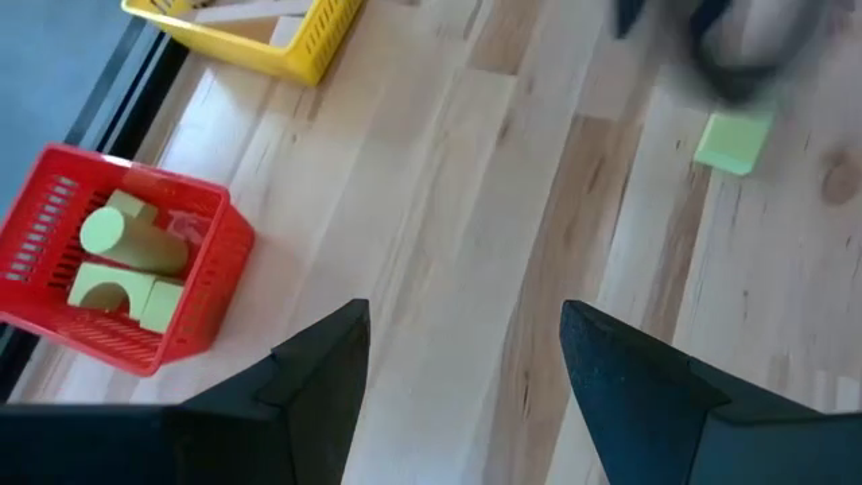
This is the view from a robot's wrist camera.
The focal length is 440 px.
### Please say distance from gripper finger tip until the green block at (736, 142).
Around 23.2cm.

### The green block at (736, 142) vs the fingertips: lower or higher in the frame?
Higher.

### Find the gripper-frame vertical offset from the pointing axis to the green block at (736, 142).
Up: 2.7cm.

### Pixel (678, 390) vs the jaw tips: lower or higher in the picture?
Lower.

